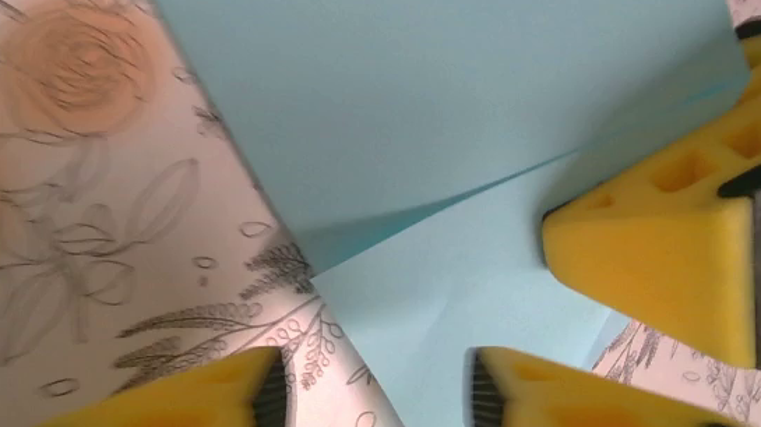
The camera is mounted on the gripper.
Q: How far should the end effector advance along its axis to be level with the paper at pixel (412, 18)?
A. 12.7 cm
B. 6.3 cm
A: B
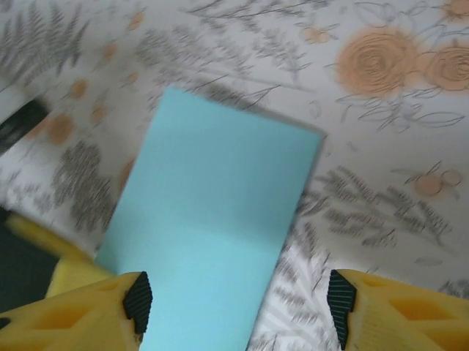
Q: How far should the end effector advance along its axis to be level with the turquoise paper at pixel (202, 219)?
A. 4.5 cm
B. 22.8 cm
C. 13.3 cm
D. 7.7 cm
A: D
